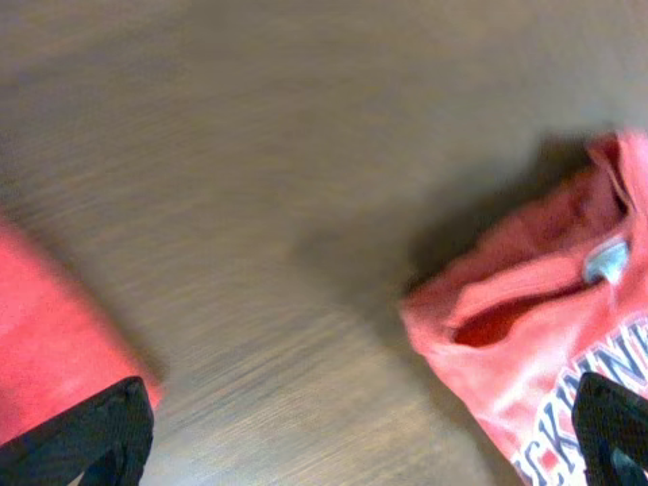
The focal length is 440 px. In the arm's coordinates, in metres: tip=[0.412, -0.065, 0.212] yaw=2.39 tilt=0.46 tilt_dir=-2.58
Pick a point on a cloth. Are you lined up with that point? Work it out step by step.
Cloth: pixel (573, 297)
Going straight down, the gripper lands at: (326, 285)
Gap right in the image ≈ 0.144 m
Gap up in the image ≈ 0.000 m
Image right, in the arm's axes = (cos(yaw), sin(yaw)) = (cos(2.39), sin(2.39)) = (-0.731, 0.683)
Image up, in the arm's axes = (-sin(yaw), cos(yaw)) = (-0.683, -0.731)
Move = gap right * image right + gap up * image up = 0.144 * (-0.731, 0.683) + 0.000 * (-0.683, -0.731) = (-0.105, 0.098) m
New position = tip + move = (0.412, -0.065) + (-0.105, 0.098) = (0.307, 0.033) m
Distance to move = sqrt((-0.105)^2 + 0.098^2) = 0.144 m
Lined up (within 0.02 m)? 0.144 >= 0.02, so no
